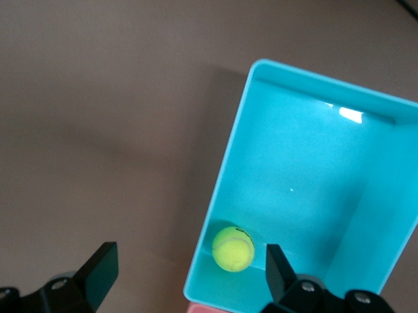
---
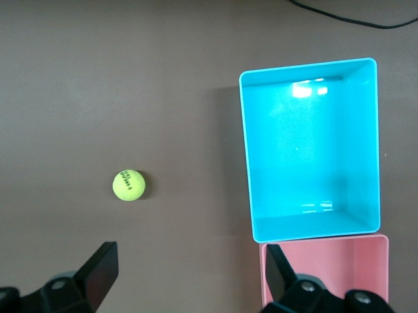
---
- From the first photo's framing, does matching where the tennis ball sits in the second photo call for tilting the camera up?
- No.
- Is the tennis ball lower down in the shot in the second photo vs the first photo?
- No.
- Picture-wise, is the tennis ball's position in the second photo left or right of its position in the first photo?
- Left.
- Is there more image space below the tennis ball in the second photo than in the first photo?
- Yes.
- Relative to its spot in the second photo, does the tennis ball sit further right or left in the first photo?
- Right.
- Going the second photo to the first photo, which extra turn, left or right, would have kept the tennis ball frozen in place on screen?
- Right.
